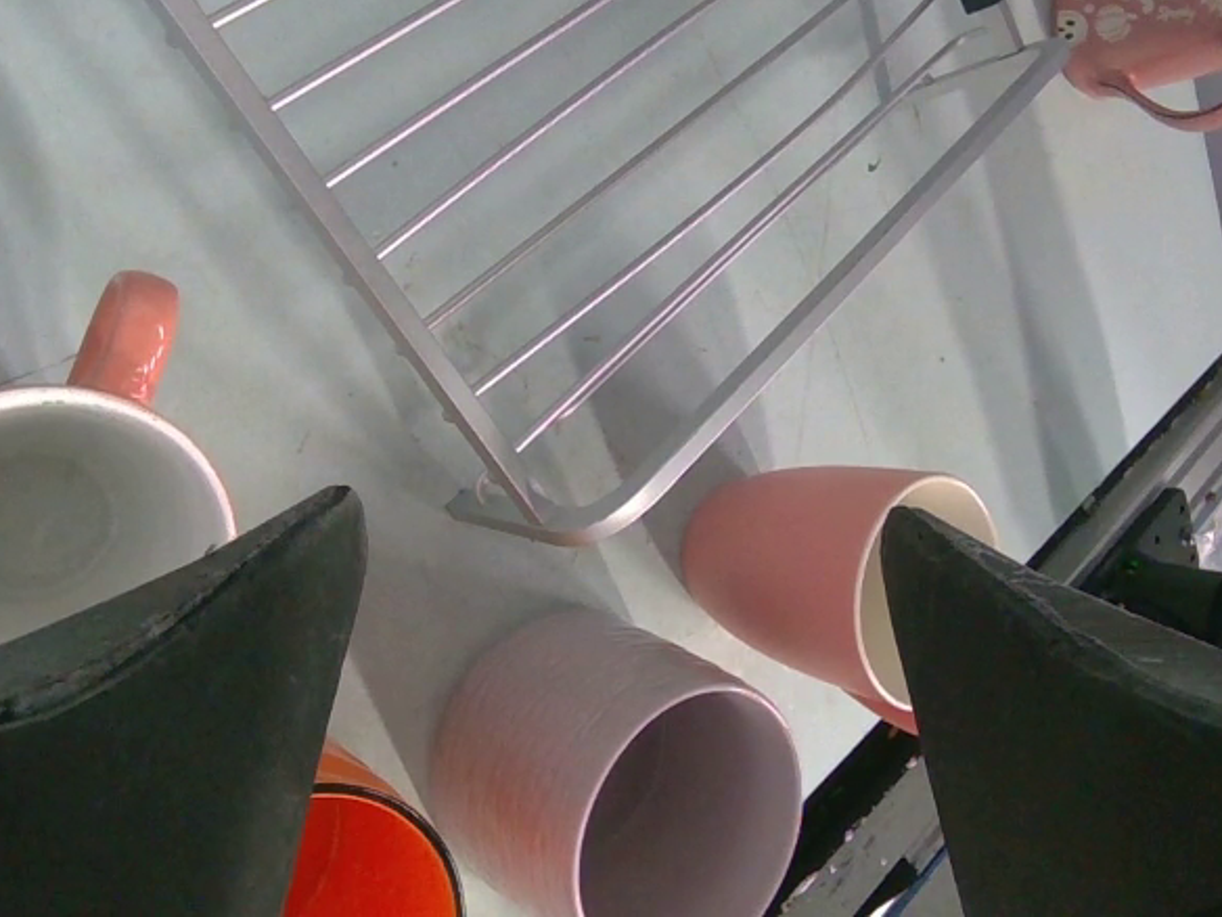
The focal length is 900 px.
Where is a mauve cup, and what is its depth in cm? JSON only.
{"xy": [676, 802], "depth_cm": 33.8}
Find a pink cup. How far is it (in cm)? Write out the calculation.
Pixel: (781, 562)
Opposite edges: (787, 663), (869, 470)
Size in pixels = √((869 − 787)² + (663 − 470)²) = 210 px
Real size ≈ 7.5 cm
Depth = focal length × real size ÷ size in pixels = 900 × 7.5 ÷ 210 = 32.1 cm
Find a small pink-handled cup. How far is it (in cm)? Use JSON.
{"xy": [40, 499], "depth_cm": 23.7}
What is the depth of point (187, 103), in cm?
26.3
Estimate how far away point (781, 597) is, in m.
0.315
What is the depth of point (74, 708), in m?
0.073
